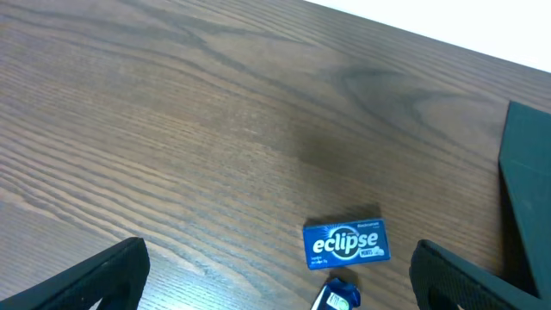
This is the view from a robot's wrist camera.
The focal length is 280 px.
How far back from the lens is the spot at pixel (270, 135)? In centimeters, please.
31.1 centimeters, roughly.
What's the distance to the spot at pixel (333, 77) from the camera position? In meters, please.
Around 0.334 meters.
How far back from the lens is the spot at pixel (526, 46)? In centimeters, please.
That's 32.8 centimeters.
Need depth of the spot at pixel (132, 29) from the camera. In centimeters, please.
Somewhere near 34.6 centimeters.
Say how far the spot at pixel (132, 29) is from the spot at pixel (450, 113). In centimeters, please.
About 39.9 centimeters, straight-line.
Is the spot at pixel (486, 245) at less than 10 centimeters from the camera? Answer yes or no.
no
